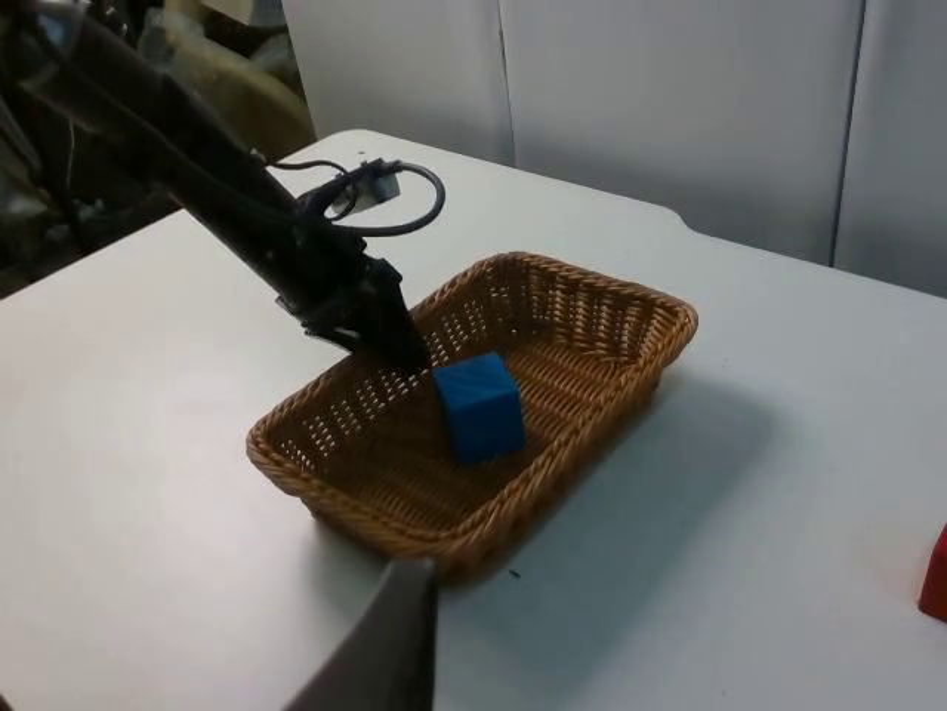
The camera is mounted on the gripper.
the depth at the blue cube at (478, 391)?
The camera is 0.611 m from the blue cube at (478, 391).
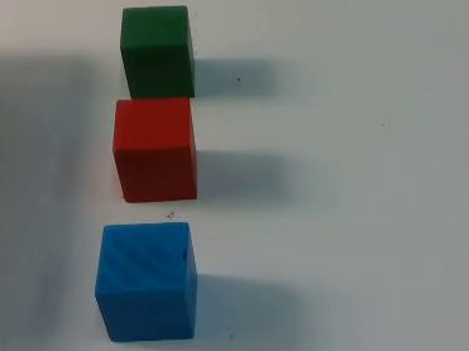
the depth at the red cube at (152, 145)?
The camera is 0.492 m from the red cube at (152, 145).
